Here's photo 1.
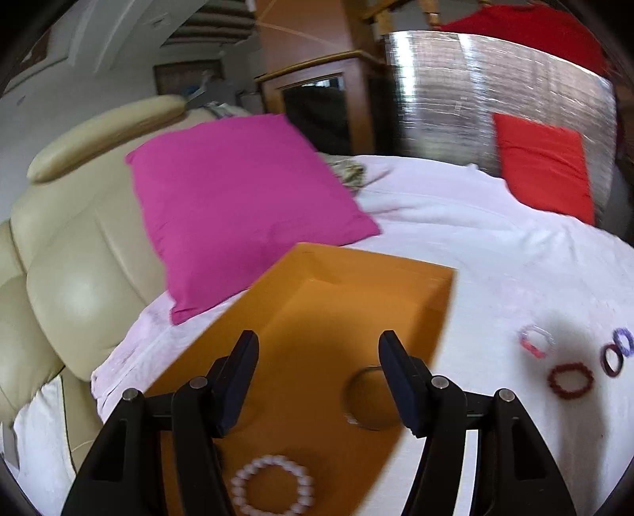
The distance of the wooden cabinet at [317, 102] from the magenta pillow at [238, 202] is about 65.4 cm.
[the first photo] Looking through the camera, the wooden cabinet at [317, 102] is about 72.9 cm away.
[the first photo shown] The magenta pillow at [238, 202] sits 33.7 cm from the camera.
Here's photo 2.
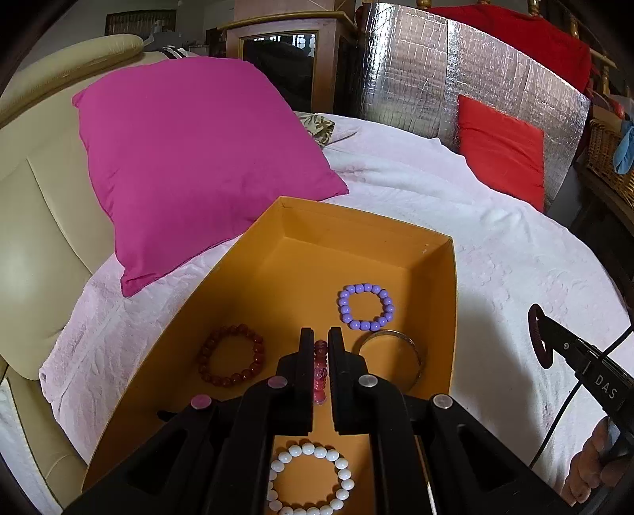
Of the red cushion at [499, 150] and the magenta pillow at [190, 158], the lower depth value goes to the magenta pillow.
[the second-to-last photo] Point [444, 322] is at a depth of 17.3 cm.
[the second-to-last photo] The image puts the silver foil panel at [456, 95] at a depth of 60.9 cm.
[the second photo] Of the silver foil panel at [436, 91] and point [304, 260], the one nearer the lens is point [304, 260].
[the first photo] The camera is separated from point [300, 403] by 19.8 cm.
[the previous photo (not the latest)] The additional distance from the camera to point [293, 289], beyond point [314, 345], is 7.3 cm.
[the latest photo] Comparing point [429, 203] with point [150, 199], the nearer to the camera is point [150, 199].
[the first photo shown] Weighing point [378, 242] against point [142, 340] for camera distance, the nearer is point [142, 340].
